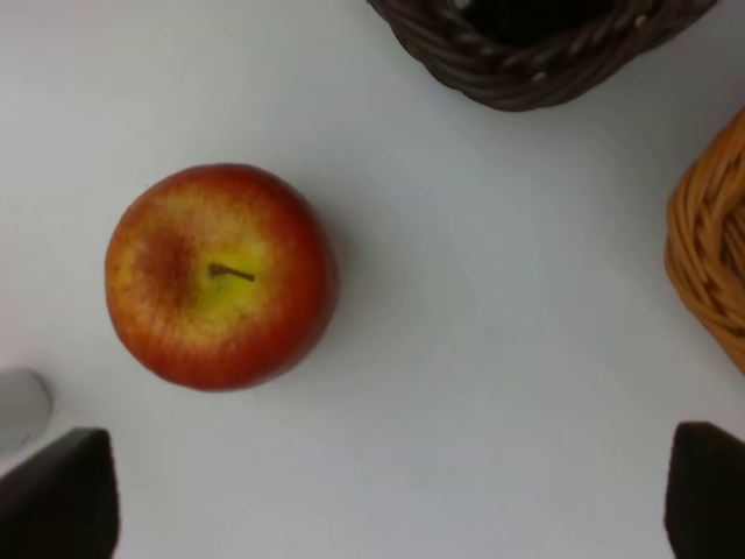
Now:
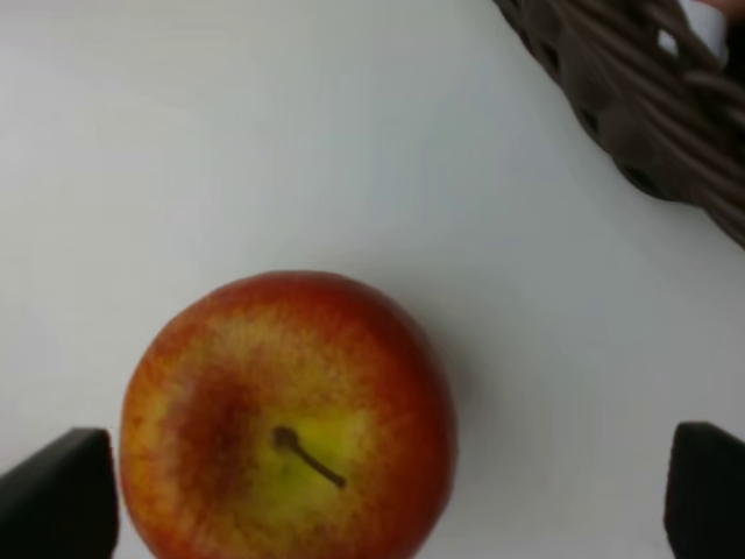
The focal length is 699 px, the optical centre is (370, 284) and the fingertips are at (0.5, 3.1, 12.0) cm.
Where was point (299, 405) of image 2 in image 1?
[221, 246]
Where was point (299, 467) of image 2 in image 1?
[227, 284]
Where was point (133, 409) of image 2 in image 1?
[112, 262]
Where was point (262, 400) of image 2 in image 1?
[197, 245]
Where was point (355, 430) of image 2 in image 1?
[259, 254]
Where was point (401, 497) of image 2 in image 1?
[292, 290]
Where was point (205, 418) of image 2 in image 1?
[161, 260]
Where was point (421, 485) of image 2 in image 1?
[306, 283]
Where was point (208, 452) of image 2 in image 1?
[167, 281]
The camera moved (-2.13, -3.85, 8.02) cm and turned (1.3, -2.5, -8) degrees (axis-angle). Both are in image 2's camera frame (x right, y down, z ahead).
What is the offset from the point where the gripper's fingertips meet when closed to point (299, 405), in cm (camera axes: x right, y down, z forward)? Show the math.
Same point in image 1: (221, 246)
Lens distortion: small
Without the rotation = (221, 246) rotated by (-1.3, 2.5, 8) degrees = (258, 244)
Disparity in y = 244 - 405 = -161 px
Pixels from centre = 244 - 284 = -40 px
Depth = (focal length · move down - pixels from centre · move ahead) / disparity = (699 · (-3.85) - (-40) · 8.02) / (-161) = (-2691.15 - (-320.8)) / (-161) = -2370.35 / (-161) = 14.7 cm
Right of the camera = (x - centre x) · depth / focal length = (299 - 370) · 14.7 / 699 = -1.5 cm
Down from the camera = (y - centre y) · depth / focal length = (405 - 284) · 14.7 / 699 = 2.5 cm
From the fingertips = (right, down, depth) - fingertips = (-1.5, 2.5, 14.7) - (0.5, 3.1, 12.0) = (-2.0, -0.6, 2.7) cm
Between the fingers? no
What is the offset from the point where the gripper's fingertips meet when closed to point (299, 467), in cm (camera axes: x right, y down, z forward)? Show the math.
Same point in image 1: (227, 284)
Lens distortion: small
Without the rotation = (227, 284) rotated by (-1.3, 2.5, 8) degrees = (259, 282)
Disparity in y = 282 - 467 = -185 px
Pixels from centre = 282 - 284 = -2 px
Depth = (focal length · move down - pixels from centre · move ahead) / disparity = (699 · (-3.85) - (-2) · 8.02) / (-185) = (-2691.15 - (-16.04)) / (-185) = -2675.11 / (-185) = 14.5 cm
Right of the camera = (x - centre x) · depth / focal length = (299 - 370) · 14.5 / 699 = -1.5 cm
Down from the camera = (y - centre y) · depth / focal length = (467 - 284) · 14.5 / 699 = 3.8 cm
From the fingertips = (right, down, depth) - fingertips = (-1.5, 3.8, 14.5) - (0.5, 3.1, 12.0) = (-2.0, 0.7, 2.5) cm
Between the fingers? no
